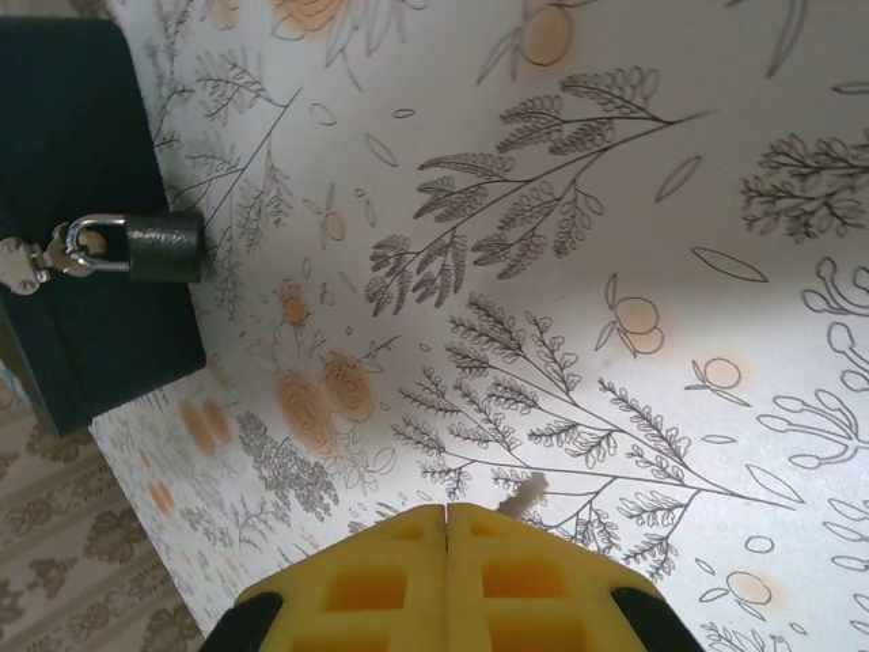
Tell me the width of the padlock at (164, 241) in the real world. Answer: 1.1 in
